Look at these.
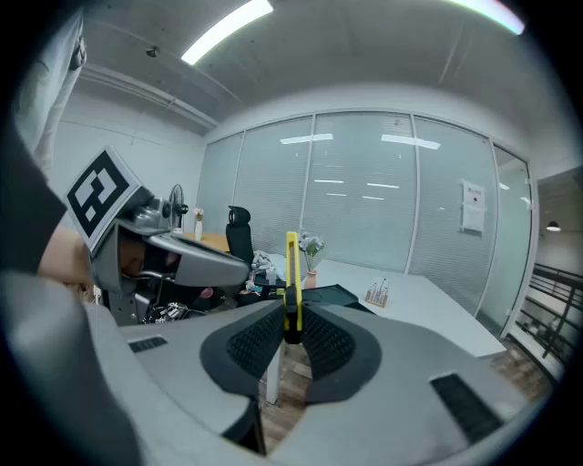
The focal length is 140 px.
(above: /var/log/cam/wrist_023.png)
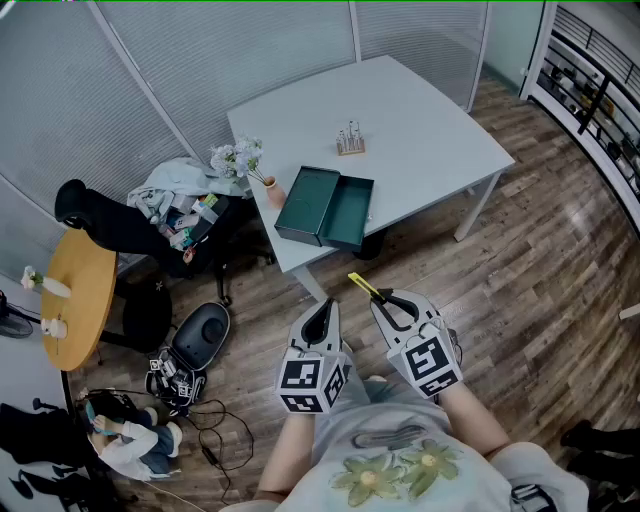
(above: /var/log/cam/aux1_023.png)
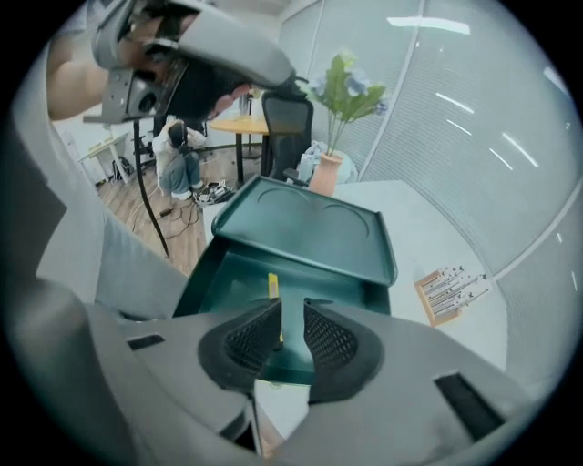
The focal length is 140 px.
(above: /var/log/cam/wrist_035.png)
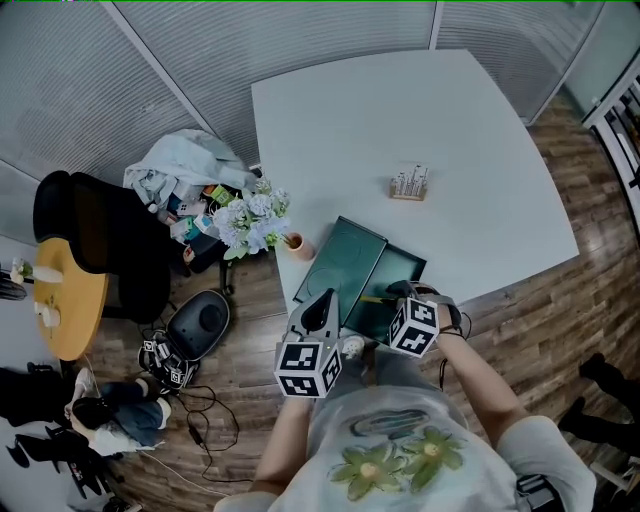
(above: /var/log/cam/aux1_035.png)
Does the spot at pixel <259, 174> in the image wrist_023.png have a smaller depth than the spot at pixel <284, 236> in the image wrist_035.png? no
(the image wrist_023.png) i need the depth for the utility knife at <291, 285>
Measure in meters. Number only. 0.12
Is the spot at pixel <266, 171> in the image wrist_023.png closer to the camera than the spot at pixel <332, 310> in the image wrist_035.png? no
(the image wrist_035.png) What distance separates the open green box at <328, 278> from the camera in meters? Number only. 0.21
